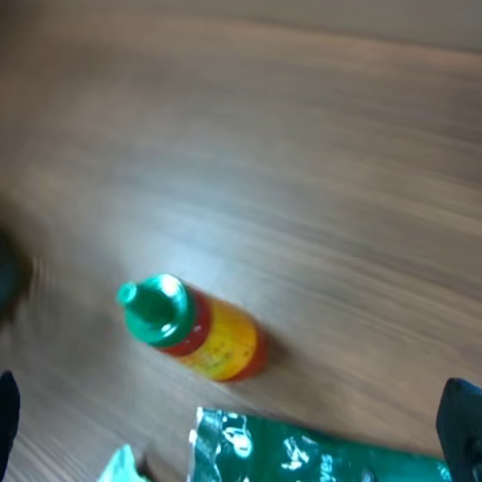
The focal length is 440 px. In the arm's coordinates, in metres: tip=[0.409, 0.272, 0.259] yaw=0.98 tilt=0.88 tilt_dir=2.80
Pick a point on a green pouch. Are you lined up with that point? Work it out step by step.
Green pouch: at (252, 449)
Where the gripper would land if it went straight down: (331, 424)
Offset right in the picture ≈ -0.059 m
Offset up in the picture ≈ -0.018 m
Picture right, in the arm's axes = (cos(yaw), sin(yaw)) = (cos(0.98), sin(0.98)) = (0.557, 0.830)
Picture up, in the arm's axes = (-sin(yaw), cos(yaw)) = (-0.830, 0.557)
Move = offset right × picture right + offset up × picture up = -0.059 × (0.557, 0.830) + (-0.018) × (-0.830, 0.557) = (-0.018, -0.059) m
New position = tip + move = (0.409, 0.272) + (-0.018, -0.059) = (0.391, 0.213) m
Distance to move = √((-0.018)² + (-0.059)²) = 0.062 m
Lined up (within 0.02 m)? 0.062 ≥ 0.02, so no
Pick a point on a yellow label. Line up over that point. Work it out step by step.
Yellow label: at (222, 356)
Where the gripper would land if it went straight down: (331, 424)
Offset right in the picture ≈ -0.061 m
Offset up in the picture ≈ 0.040 m
Picture right, in the arm's axes = (cos(yaw), sin(yaw)) = (cos(0.98), sin(0.98)) = (0.557, 0.830)
Picture up, in the arm's axes = (-sin(yaw), cos(yaw)) = (-0.830, 0.557)
Move = offset right × picture right + offset up × picture up = -0.061 × (0.557, 0.830) + 0.040 × (-0.830, 0.557) = (-0.067, -0.028) m
New position = tip + move = (0.409, 0.272) + (-0.067, -0.028) = (0.342, 0.244) m
Distance to move = √((-0.067)² + (-0.028)²) = 0.073 m
Lined up to begin with (within 0.02 m)? 0.073 ≥ 0.02, so no
